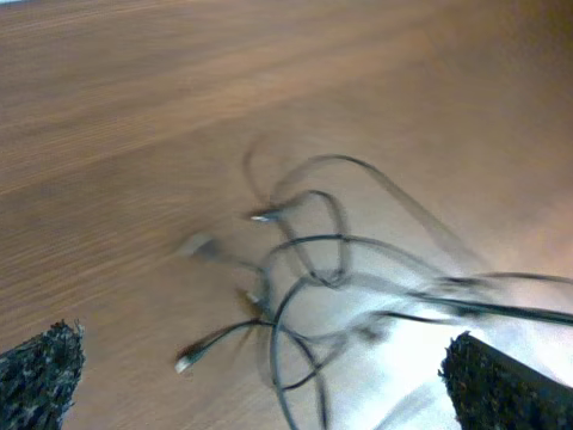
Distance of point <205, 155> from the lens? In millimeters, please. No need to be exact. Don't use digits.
three hundred seventy millimetres
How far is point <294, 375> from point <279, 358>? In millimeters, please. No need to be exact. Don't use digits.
twenty-three millimetres
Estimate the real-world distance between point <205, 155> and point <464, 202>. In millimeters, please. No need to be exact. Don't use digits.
three hundred forty-five millimetres
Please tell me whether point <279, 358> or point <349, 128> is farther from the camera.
point <349, 128>
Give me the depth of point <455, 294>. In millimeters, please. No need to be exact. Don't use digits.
four hundred eighty-seven millimetres
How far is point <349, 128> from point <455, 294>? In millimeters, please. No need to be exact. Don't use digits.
two hundred forty-four millimetres
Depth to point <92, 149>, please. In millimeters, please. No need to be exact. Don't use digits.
three hundred twenty-six millimetres
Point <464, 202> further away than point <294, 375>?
yes
